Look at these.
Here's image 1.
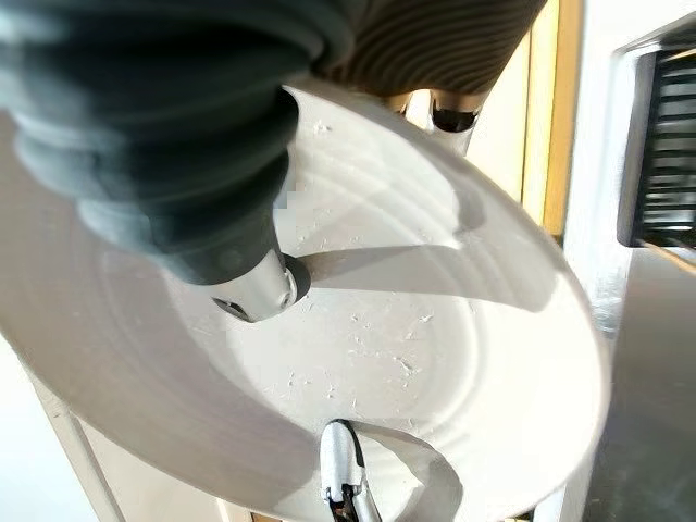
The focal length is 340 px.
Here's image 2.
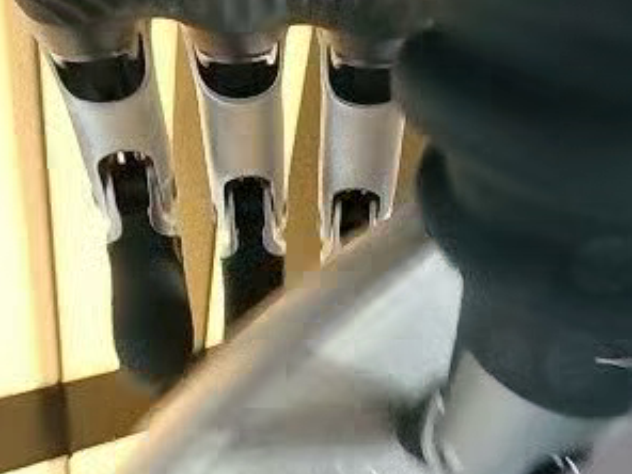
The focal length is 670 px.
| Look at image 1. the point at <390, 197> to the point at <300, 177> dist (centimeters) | 3.3 |
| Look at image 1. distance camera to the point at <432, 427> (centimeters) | 16.9 |
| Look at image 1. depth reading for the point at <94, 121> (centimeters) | 4.6 |
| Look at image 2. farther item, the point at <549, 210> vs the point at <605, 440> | point at <605, 440> |
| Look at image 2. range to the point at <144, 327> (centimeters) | 13.7 |
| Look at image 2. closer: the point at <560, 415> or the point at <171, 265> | point at <560, 415> |
